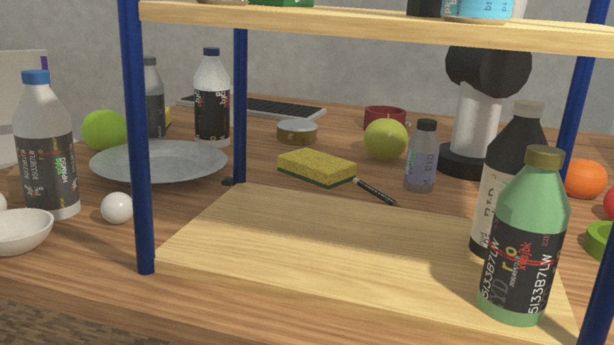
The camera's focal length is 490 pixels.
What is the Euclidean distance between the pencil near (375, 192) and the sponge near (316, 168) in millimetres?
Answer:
Approx. 101 millimetres.
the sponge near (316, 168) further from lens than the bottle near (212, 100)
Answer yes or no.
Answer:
No.
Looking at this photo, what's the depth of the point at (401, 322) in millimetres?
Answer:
Approx. 455 millimetres.
